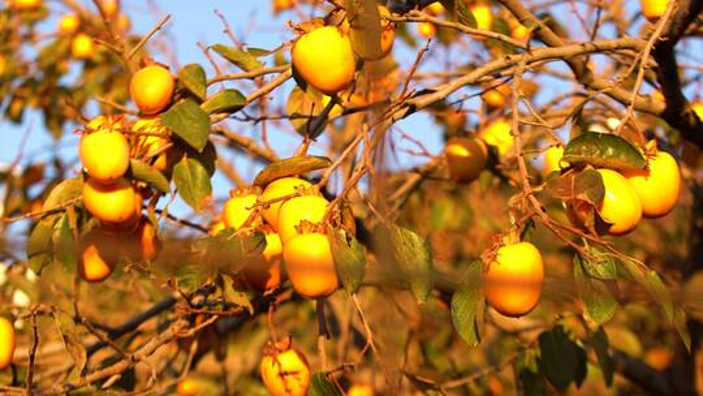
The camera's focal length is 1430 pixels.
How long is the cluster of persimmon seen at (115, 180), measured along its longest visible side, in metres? 0.23 m
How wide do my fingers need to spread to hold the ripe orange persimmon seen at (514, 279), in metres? 0.05 m
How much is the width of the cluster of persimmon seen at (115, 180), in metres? 0.09 m
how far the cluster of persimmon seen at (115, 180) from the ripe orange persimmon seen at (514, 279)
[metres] 0.44 m
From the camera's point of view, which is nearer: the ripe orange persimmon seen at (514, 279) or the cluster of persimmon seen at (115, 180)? The ripe orange persimmon
